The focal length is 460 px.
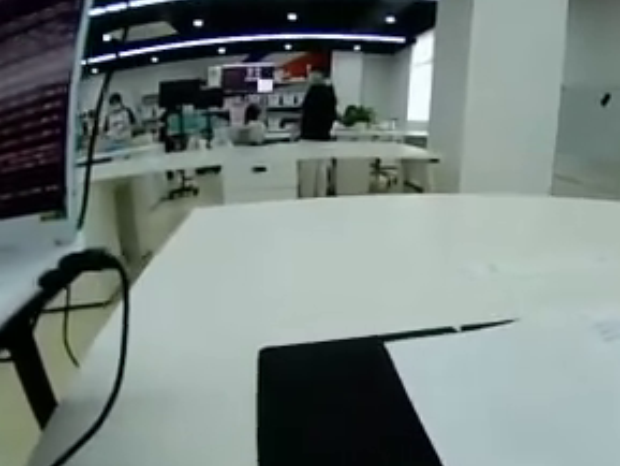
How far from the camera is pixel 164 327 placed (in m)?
0.460

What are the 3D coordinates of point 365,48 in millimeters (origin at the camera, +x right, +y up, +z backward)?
(668, 2832, -6523)

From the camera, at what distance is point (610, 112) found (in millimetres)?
2813

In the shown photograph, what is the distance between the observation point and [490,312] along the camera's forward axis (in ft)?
1.421

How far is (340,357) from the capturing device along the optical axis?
1.213 feet

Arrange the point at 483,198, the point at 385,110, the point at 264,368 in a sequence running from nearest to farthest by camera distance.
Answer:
the point at 264,368 → the point at 483,198 → the point at 385,110

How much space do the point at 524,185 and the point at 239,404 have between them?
118.13 inches

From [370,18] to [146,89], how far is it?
3548 millimetres

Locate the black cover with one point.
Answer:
[329,452]

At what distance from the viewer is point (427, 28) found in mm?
5930

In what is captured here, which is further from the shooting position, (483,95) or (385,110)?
(385,110)

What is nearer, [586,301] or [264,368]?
[264,368]

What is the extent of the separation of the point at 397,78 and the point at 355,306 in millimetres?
6606

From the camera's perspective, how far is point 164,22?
5356 millimetres

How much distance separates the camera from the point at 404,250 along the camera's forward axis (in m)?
0.664

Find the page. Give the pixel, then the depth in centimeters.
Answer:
(618, 419), 23.4 centimeters

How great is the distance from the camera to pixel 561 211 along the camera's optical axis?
966 millimetres

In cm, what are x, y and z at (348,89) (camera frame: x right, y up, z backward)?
(47.4, 219.3, -668.7)

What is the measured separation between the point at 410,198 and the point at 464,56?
6.713ft
